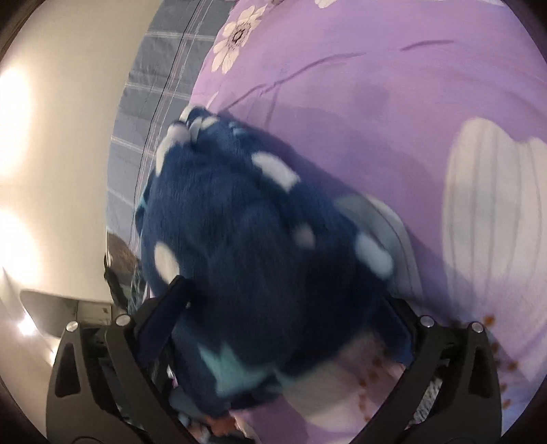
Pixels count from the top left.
Distance from camera to the spot at (x=106, y=144): does it exceed 50 centimetres? Return a boolean. true
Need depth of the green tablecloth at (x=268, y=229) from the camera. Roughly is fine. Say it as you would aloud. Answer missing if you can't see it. missing
Checking: how far is the spot at (x=228, y=97) from my camera right now? Roughly is fine. Say it as you would aloud. twenty-three centimetres
Point to the bedspread. Answer missing if you can't see it. (x=392, y=113)
